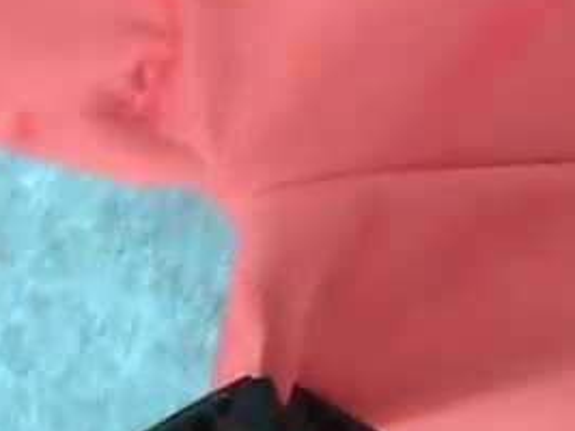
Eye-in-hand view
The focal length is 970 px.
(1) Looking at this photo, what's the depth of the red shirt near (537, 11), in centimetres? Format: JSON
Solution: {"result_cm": 13.5}
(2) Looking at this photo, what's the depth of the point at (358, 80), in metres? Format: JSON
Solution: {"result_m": 0.137}
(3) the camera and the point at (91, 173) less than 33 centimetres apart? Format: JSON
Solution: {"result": true}
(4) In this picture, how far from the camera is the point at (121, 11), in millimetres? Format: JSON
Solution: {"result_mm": 137}
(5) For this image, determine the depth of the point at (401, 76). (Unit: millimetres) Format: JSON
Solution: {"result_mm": 137}
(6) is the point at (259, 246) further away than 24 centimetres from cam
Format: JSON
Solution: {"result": false}
